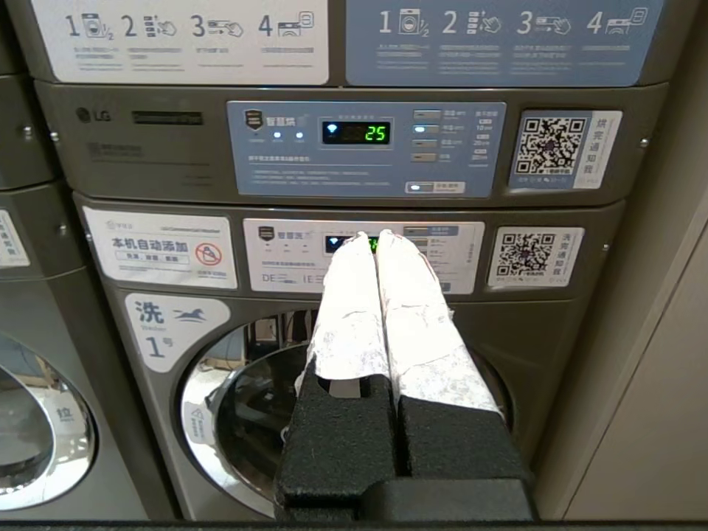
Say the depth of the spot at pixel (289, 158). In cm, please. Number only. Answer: 51.8
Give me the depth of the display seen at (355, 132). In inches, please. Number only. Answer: 19.8
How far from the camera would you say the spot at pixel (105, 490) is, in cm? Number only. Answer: 94.3
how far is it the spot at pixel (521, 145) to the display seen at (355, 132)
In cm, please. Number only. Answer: 17.6
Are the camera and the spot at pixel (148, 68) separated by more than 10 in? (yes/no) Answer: yes
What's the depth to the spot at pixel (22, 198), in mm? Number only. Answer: 593
